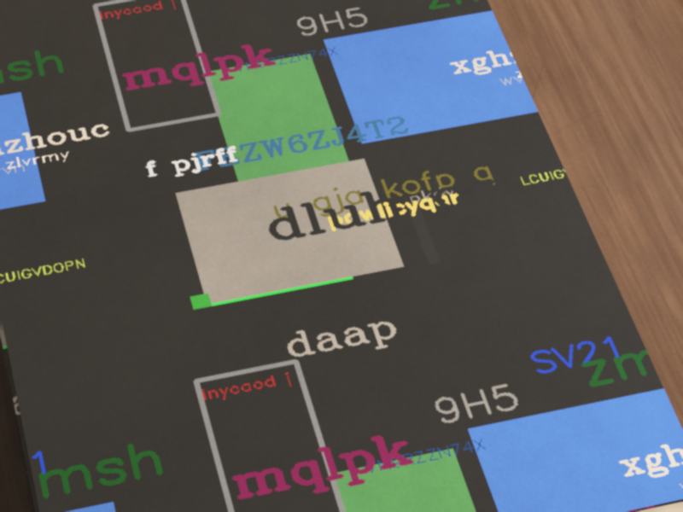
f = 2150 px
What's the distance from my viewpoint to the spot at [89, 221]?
Roughly 555 mm.
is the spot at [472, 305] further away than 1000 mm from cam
No.
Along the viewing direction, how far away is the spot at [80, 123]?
Roughly 579 mm.
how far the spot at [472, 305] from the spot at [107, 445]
Roughly 98 mm.
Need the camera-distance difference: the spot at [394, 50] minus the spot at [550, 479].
Roughly 98 mm.
